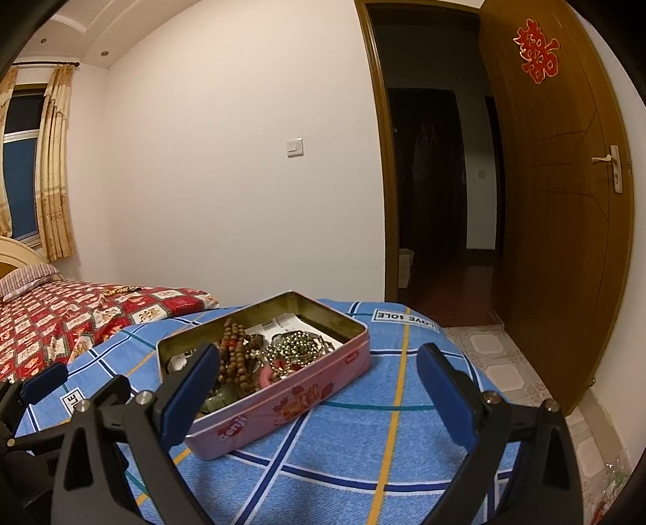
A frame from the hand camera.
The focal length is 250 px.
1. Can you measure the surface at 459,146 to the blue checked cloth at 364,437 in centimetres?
about 298.4 cm
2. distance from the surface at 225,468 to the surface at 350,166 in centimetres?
about 123.5 cm
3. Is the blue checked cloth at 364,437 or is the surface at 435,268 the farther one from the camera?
the surface at 435,268
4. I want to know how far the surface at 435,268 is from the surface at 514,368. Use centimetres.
about 169.7 cm
